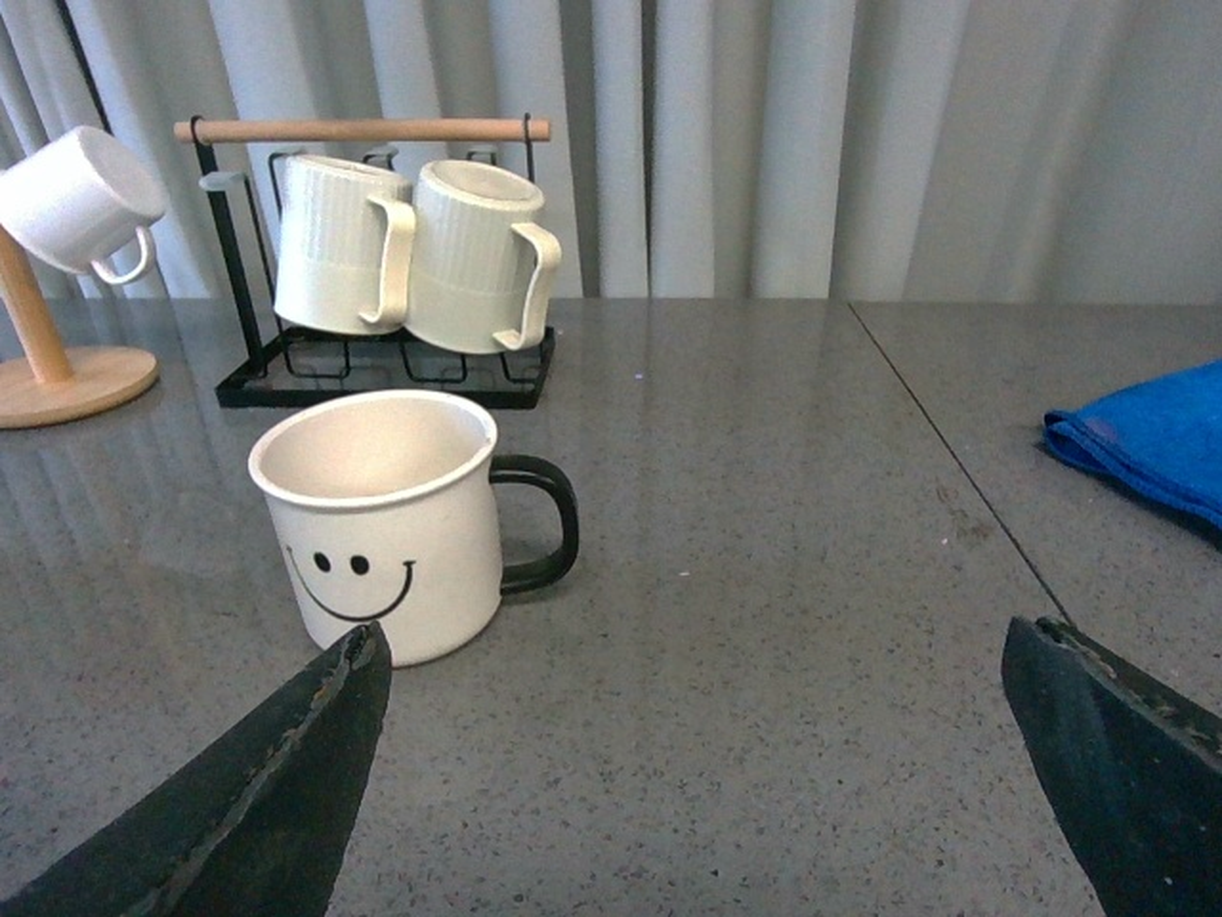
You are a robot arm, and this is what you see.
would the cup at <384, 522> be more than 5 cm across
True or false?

True.

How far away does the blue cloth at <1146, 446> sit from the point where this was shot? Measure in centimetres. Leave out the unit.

41.7

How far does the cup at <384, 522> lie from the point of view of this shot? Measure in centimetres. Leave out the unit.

26.3

